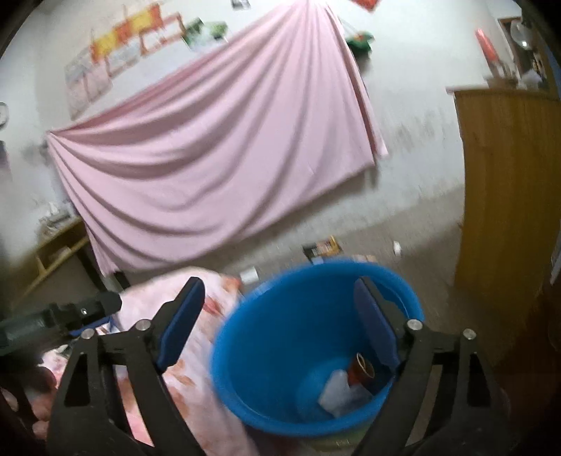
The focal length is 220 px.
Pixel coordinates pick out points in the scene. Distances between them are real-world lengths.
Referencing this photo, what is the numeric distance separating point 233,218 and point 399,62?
4.604ft

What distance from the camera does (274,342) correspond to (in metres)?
0.336

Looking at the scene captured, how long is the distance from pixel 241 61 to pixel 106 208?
107.1cm

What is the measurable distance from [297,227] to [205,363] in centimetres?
104.5

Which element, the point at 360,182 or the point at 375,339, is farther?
the point at 360,182

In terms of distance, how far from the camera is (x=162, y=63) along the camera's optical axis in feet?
2.648

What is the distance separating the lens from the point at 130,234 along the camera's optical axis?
100.6 centimetres

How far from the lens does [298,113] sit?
0.943 metres

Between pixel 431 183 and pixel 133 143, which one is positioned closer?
pixel 133 143

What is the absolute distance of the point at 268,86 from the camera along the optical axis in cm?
90.4

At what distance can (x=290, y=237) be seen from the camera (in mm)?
1251

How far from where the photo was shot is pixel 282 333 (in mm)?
349

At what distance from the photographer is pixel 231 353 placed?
255 mm

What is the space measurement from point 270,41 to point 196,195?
2.964ft

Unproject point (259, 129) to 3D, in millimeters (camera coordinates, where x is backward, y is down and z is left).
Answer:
(-980, -458, 84)

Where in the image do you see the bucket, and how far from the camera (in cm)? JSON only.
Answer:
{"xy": [281, 316], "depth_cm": 34.9}

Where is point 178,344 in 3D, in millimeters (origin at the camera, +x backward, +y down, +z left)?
(-78, 54, 43)

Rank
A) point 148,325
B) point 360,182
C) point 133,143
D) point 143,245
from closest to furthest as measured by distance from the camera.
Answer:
point 148,325 < point 133,143 < point 143,245 < point 360,182
